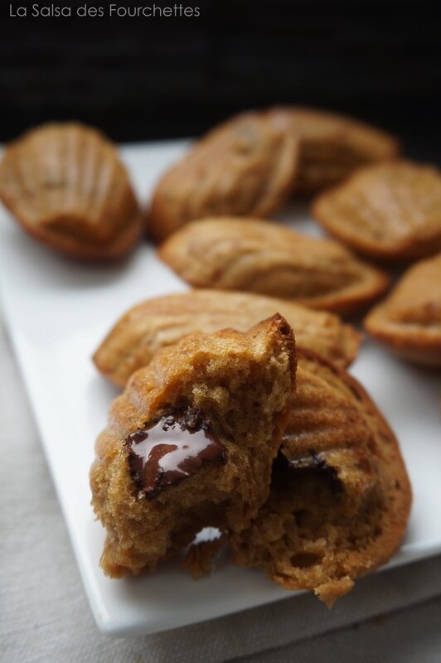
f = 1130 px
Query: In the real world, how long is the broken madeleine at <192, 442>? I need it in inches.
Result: approximately 2.1 in
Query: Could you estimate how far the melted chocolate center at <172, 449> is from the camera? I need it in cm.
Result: approximately 19.0 cm
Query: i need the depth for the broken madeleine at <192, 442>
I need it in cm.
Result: approximately 19.1 cm
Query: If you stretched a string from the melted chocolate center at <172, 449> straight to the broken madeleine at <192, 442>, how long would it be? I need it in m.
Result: approximately 0.004 m
